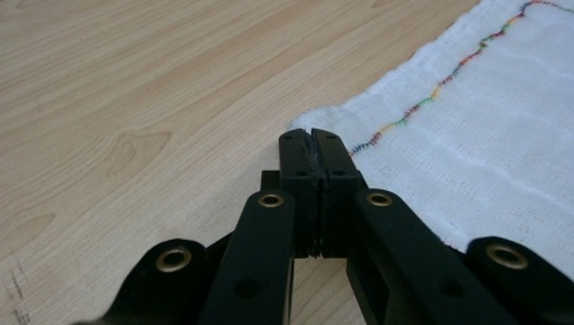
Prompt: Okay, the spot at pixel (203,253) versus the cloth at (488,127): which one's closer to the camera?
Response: The spot at pixel (203,253) is closest.

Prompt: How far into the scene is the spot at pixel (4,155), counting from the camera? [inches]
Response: About 6.0 inches from the camera.

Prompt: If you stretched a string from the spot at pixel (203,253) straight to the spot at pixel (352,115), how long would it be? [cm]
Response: Around 12.9 centimeters, point to point.

